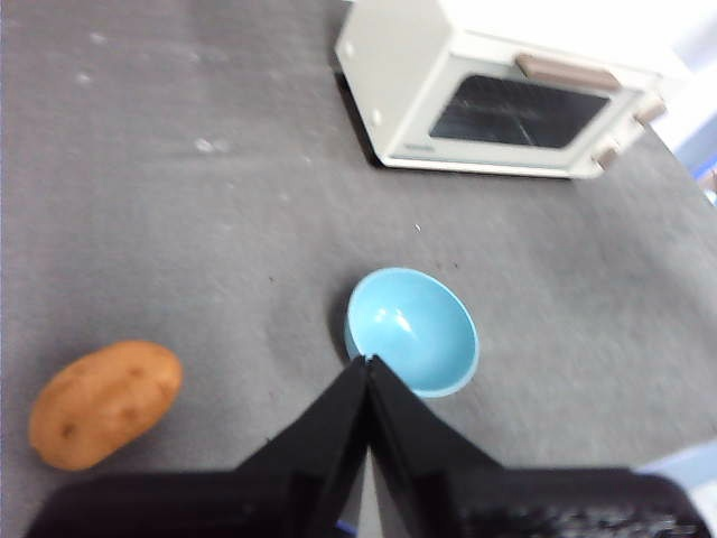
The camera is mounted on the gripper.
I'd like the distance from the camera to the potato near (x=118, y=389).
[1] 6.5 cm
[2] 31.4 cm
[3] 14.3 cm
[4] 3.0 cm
[2]
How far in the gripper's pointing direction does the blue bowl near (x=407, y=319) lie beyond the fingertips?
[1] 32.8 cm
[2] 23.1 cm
[1]
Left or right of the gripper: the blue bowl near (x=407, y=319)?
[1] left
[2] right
[2]
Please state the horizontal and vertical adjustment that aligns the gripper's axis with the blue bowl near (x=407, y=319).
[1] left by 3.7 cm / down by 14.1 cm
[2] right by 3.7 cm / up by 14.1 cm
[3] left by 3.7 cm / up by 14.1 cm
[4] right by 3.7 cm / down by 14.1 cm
[4]
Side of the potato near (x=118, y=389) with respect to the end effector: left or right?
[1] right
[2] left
[2]
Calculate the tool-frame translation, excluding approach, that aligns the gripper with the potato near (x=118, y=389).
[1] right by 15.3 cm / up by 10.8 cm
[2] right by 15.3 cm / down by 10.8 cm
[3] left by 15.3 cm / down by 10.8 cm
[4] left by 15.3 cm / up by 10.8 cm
[3]
